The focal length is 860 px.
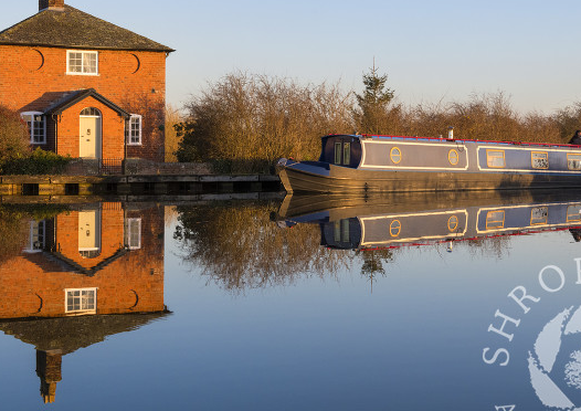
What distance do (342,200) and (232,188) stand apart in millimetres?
6225

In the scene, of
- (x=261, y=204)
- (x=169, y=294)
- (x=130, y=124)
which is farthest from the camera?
(x=130, y=124)

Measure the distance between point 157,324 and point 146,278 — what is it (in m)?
2.27

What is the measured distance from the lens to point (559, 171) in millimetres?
30060

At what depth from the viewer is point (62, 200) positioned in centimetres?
2275

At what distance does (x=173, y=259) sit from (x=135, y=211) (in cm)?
807

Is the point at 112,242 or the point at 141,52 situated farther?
the point at 141,52

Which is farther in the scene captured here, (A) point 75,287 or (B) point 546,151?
(B) point 546,151

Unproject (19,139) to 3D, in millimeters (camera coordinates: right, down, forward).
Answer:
(-8341, -2021, 26247)

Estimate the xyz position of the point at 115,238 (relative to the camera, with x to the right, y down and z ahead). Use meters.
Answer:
(-2.71, 0.50, 13.27)

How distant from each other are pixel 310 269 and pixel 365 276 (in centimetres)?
83

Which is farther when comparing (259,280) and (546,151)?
(546,151)

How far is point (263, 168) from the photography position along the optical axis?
2968cm

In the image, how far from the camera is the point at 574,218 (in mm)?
18248

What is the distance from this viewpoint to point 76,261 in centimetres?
1050

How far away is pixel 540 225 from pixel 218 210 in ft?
24.0

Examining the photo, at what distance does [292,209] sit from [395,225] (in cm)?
484

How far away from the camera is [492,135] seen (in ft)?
130

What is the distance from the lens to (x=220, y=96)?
30.2 metres

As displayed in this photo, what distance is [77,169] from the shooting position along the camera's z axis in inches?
1125

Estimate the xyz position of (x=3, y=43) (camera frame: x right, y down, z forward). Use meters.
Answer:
(-10.06, -5.67, 29.81)

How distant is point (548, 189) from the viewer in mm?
30044

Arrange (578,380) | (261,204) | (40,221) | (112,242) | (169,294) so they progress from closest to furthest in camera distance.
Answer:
(578,380) < (169,294) < (112,242) < (40,221) < (261,204)
